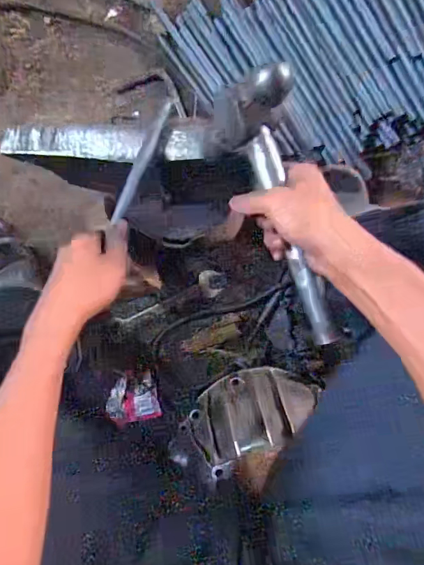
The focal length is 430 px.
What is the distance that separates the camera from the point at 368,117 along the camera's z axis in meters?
0.780

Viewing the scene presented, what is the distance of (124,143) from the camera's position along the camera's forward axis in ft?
1.659

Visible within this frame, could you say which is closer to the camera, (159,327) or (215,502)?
(215,502)

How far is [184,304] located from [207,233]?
0.487ft

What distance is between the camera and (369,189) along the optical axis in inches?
32.79

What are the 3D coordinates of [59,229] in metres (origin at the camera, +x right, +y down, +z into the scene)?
(-0.291, -0.101, 0.824)

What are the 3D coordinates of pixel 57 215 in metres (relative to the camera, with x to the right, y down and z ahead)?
(-0.301, -0.132, 0.842)

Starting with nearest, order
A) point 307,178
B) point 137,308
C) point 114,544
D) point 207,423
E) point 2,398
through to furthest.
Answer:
1. point 2,398
2. point 307,178
3. point 114,544
4. point 207,423
5. point 137,308

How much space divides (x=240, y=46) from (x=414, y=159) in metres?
0.396

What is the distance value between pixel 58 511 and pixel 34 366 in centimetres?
44.9

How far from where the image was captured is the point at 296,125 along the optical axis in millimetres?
814

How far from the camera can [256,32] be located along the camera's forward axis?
0.814 meters

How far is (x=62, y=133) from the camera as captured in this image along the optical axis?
0.512 meters

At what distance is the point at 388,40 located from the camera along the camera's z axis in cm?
75.4

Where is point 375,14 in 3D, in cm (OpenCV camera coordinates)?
(28.9, -47.3, 76.1)

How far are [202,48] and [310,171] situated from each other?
0.574 m

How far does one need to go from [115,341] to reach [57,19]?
66.6cm

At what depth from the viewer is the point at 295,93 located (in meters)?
0.807

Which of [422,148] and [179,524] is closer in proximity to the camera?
[179,524]

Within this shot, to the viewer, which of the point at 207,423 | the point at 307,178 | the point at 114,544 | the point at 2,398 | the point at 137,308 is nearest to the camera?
the point at 2,398

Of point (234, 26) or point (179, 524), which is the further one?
point (234, 26)

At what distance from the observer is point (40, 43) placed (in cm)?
88.1

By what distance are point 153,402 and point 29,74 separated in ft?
2.330
